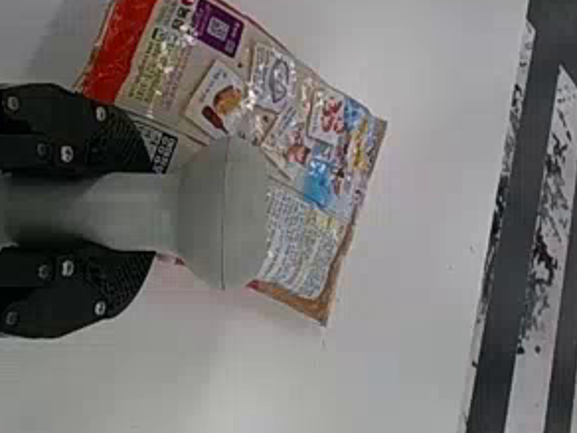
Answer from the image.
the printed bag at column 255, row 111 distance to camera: 10in
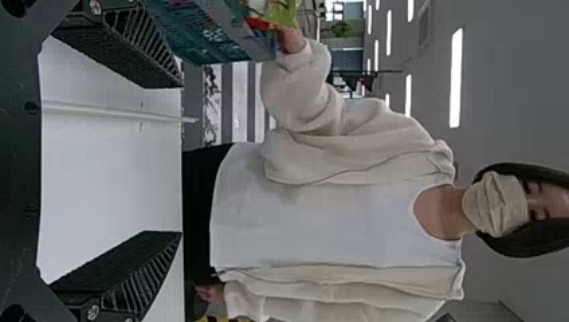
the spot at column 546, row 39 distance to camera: 88in
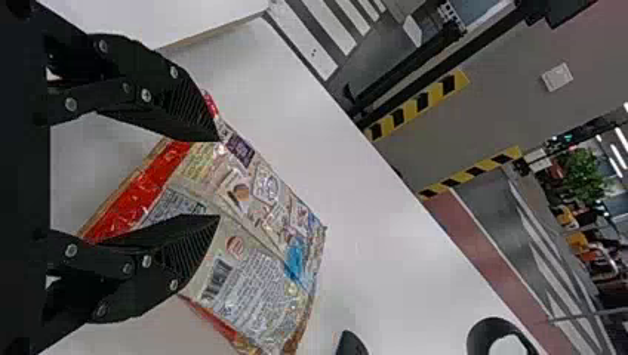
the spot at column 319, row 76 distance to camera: 93in
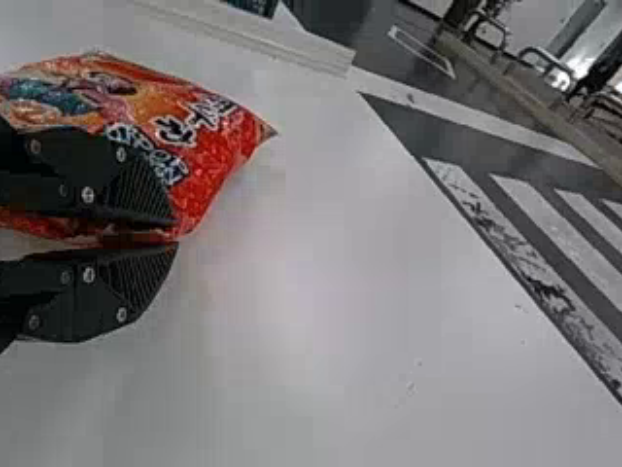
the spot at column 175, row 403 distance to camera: 8in
